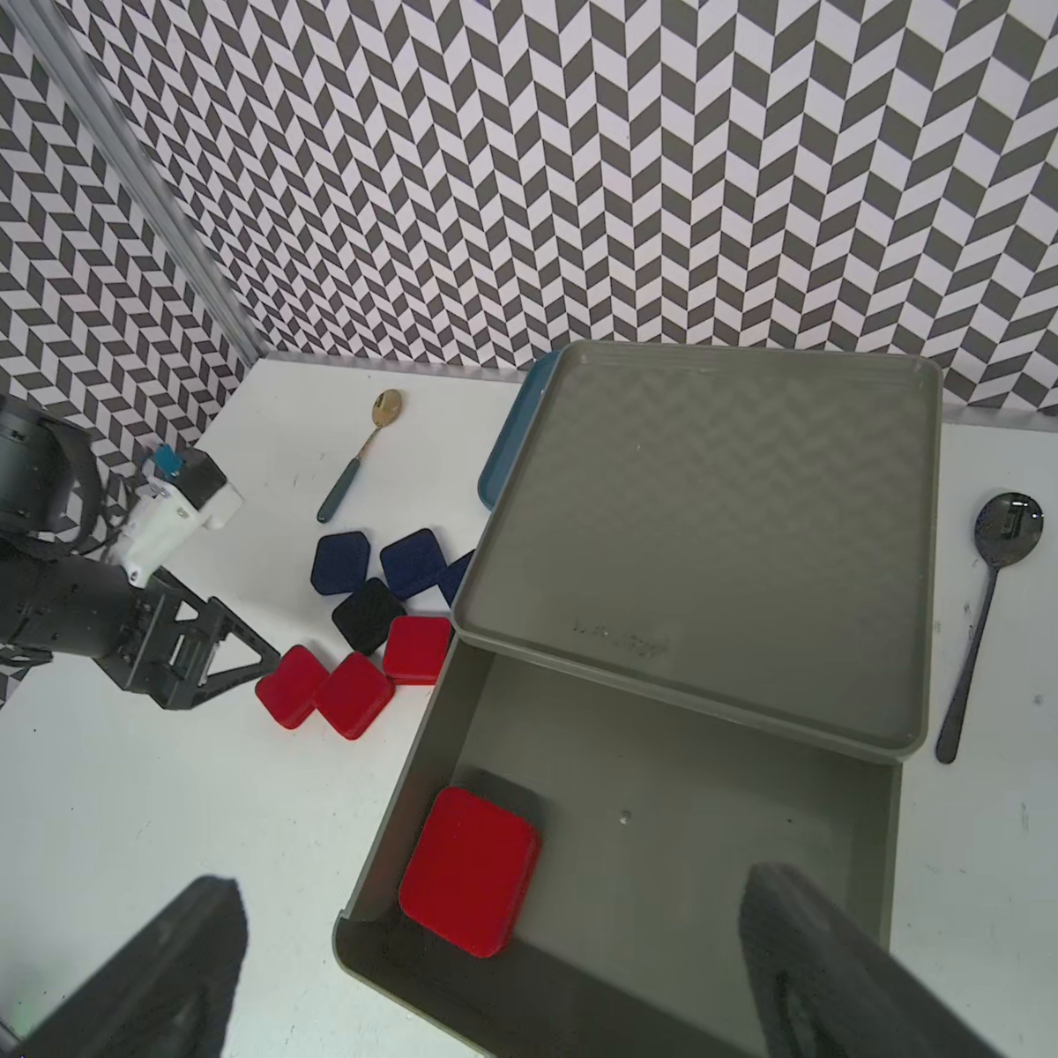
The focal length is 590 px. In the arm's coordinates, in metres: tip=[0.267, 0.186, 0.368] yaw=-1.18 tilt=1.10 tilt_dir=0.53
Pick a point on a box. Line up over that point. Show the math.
Box: pixel (683, 689)
Going straight down, the gripper lands at: (586, 968)
Gap right in the picture ≈ 0.055 m
Gap up in the picture ≈ 0.090 m
Picture right, in the arm's axes = (cos(yaw), sin(yaw)) = (cos(-1.18), sin(-1.18)) = (0.381, -0.925)
Picture up, in the arm's axes = (-sin(yaw), cos(yaw)) = (0.925, 0.381)
Move = gap right * picture right + gap up * picture up = 0.055 * (0.381, -0.925) + 0.090 * (0.925, 0.381) = (0.104, -0.017) m
New position = tip + move = (0.267, 0.186) + (0.104, -0.017) = (0.371, 0.169) m
Distance to move = sqrt(0.104^2 + (-0.017)^2) = 0.105 m
Lined up to begin with (within 0.02 m)? 0.105 >= 0.02, so no
